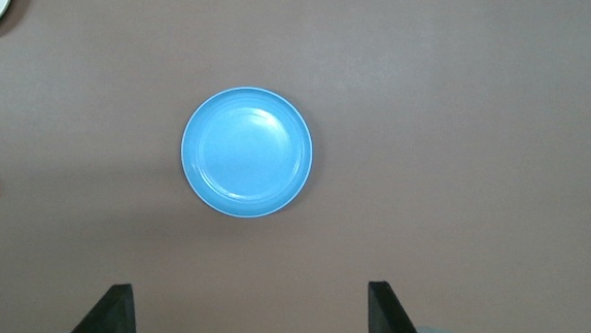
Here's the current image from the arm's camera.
- the blue plate measured width: 199 mm.
